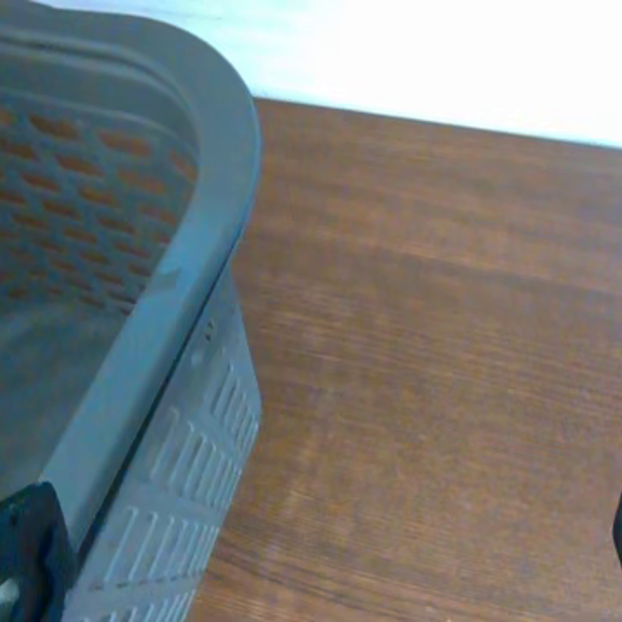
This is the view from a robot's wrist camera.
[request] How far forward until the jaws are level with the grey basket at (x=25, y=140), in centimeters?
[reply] 20.2 cm ahead.
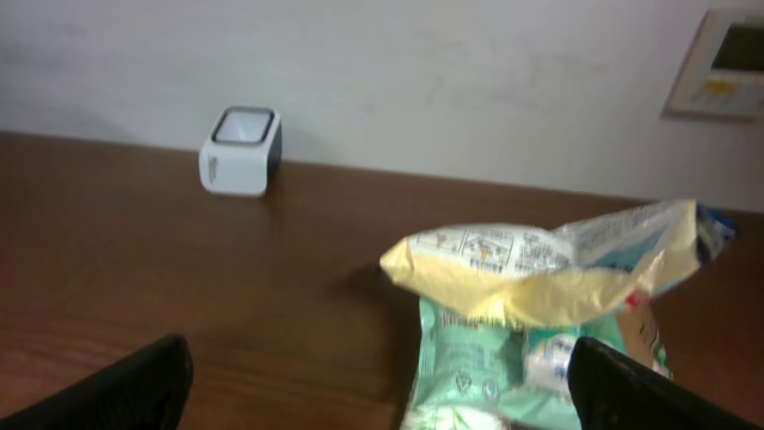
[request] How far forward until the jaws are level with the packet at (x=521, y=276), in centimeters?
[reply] 13.9 cm ahead.
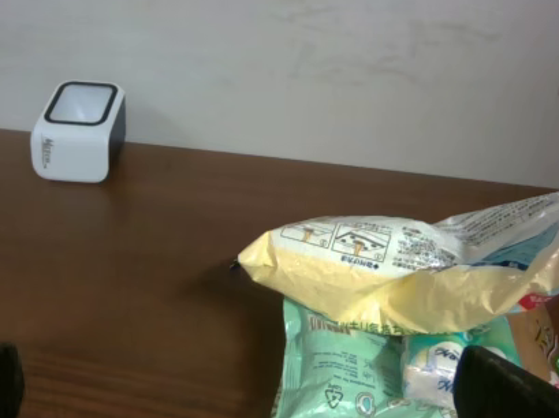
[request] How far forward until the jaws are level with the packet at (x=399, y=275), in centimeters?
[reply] 13.9 cm ahead.
